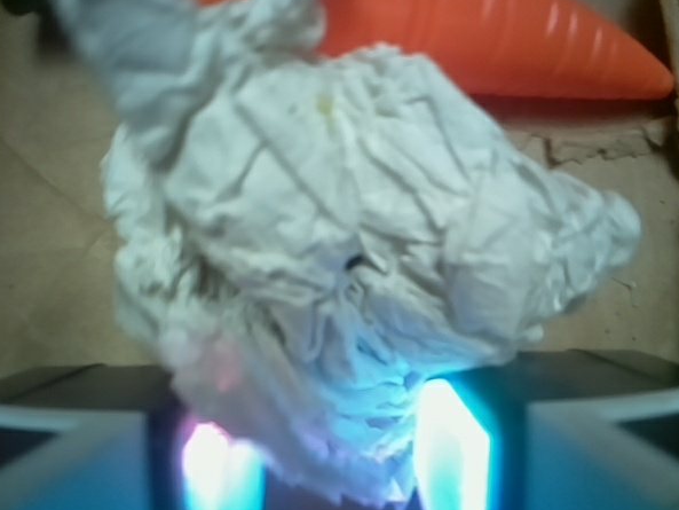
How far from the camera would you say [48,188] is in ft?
0.208

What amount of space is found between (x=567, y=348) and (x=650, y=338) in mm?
19

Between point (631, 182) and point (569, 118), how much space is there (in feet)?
0.060

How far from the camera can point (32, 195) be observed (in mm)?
63

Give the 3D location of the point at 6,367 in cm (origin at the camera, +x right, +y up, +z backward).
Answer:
(-5.8, -2.0, -5.8)

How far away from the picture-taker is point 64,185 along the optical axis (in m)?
0.064

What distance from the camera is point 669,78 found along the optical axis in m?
0.069

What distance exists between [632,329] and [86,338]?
0.100 m

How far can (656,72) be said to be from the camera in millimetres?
68

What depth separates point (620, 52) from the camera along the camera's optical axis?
6.4cm

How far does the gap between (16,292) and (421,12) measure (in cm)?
8.3

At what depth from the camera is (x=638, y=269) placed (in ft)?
0.239

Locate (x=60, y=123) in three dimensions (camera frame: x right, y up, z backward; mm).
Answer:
(-52, 25, -65)

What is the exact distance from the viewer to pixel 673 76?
0.070 metres

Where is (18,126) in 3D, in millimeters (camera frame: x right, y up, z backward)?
(-61, 24, -64)

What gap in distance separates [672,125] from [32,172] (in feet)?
0.418

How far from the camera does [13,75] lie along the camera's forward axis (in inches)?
2.57

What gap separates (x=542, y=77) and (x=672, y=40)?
0.035 m
